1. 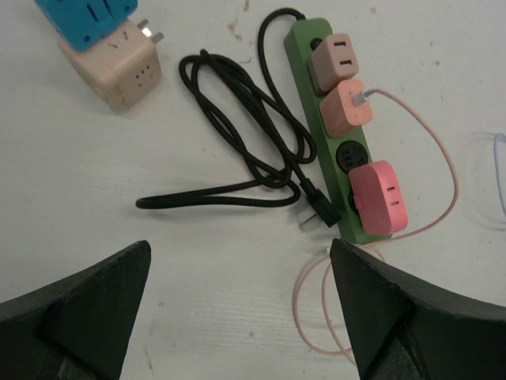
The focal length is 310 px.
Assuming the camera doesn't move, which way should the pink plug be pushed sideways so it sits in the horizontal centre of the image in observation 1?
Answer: left
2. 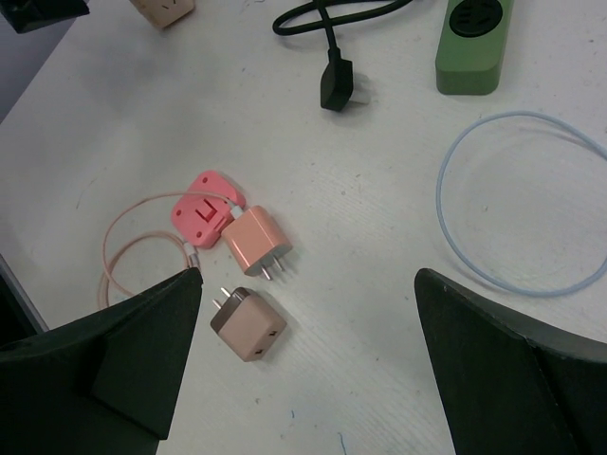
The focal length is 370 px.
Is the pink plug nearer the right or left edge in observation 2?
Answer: left
